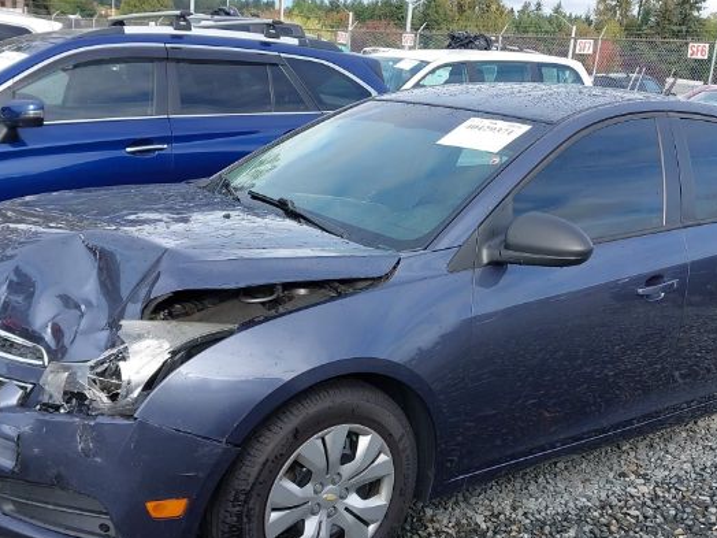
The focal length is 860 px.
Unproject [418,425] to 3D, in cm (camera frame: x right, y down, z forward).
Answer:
(20, 53, 289)

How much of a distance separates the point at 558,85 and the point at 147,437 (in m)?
2.73

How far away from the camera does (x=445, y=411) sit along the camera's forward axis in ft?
9.45

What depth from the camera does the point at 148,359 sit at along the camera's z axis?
2.42 m

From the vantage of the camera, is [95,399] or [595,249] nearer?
[95,399]

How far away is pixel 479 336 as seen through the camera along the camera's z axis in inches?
114

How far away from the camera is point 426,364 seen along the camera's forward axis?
278 centimetres

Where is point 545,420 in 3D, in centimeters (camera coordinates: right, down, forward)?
(71, 57, 320)

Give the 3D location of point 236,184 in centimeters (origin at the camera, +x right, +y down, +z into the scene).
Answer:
(-53, -37, 379)

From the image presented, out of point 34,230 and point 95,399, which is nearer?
point 95,399

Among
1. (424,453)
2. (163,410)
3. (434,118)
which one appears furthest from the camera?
(434,118)

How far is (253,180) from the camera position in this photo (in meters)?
3.77

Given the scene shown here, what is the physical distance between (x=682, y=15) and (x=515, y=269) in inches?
2778

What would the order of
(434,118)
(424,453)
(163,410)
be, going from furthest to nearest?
(434,118)
(424,453)
(163,410)

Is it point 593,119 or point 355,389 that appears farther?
point 593,119

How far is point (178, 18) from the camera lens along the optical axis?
6581 mm

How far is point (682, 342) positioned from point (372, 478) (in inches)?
60.9

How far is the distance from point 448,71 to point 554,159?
24.1ft

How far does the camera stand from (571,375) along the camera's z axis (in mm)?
3201

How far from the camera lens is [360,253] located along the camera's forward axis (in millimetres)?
2835

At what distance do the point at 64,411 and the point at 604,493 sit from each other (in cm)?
230

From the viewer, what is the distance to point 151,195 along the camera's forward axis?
361cm

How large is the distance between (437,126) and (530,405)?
1223 mm
